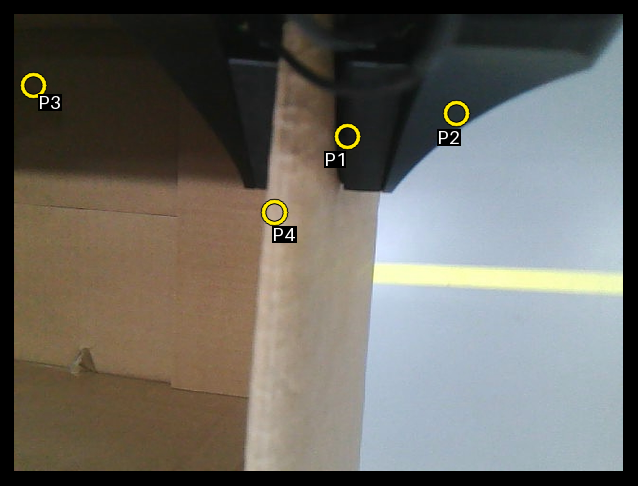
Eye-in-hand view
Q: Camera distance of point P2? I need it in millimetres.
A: 75 mm
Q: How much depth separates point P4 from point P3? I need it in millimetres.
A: 262 mm
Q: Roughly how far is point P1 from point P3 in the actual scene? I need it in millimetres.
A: 349 mm
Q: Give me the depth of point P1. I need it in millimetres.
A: 87 mm
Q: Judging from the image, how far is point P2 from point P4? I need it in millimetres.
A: 33 mm
